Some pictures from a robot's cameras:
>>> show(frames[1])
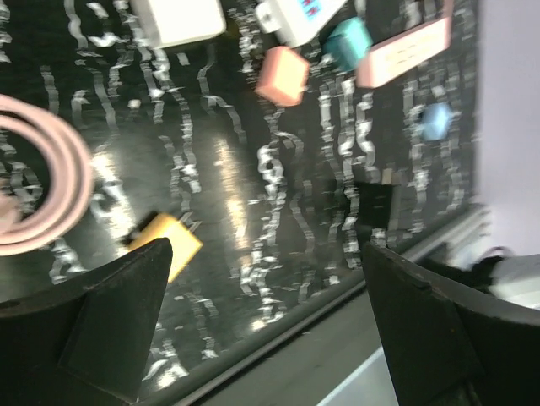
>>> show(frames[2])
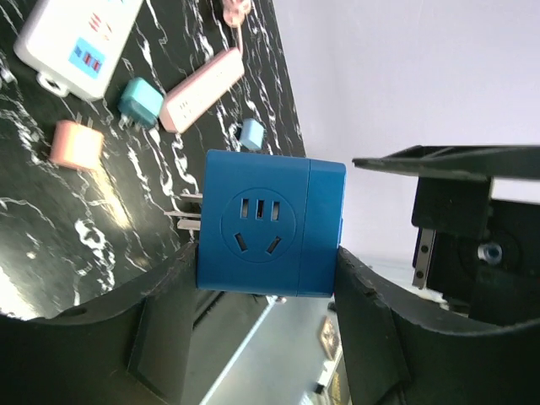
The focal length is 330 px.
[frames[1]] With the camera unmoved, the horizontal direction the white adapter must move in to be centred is right.
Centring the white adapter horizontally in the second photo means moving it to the right.
